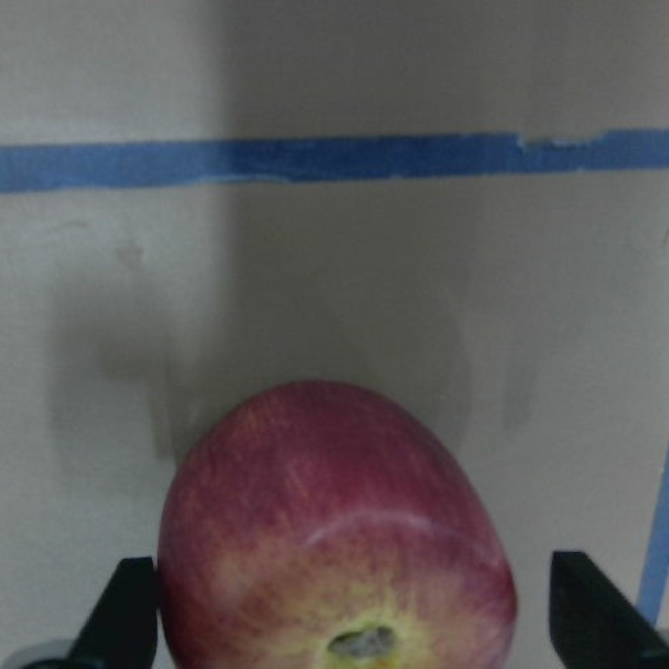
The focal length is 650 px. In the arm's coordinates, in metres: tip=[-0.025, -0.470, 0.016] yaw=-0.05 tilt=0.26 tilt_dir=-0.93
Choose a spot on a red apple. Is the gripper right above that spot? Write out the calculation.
Red apple: at (328, 540)
Going straight down, the gripper lands at: (329, 514)
Gap right in the picture ≈ -0.012 m
Gap up in the picture ≈ 0.031 m (measured parallel to the ground, though from here the point appears below the landing spot)
Picture right, in the arm's axes = (cos(yaw), sin(yaw)) = (cos(-0.05), sin(-0.05)) = (0.999, -0.050)
Picture up, in the arm's axes = (-sin(yaw), cos(yaw)) = (0.050, 0.999)
Move = gap right × picture right + gap up × picture up = -0.012 × (0.999, -0.050) + 0.031 × (0.050, 0.999) = (-0.010, 0.032) m
New position = tip + move = (-0.025, -0.470) + (-0.010, 0.032) = (-0.035, -0.438) m
Distance to move = √((-0.010)² + 0.032²) = 0.034 m
Lined up (within 0.02 m)? 0.034 ≥ 0.02, so no
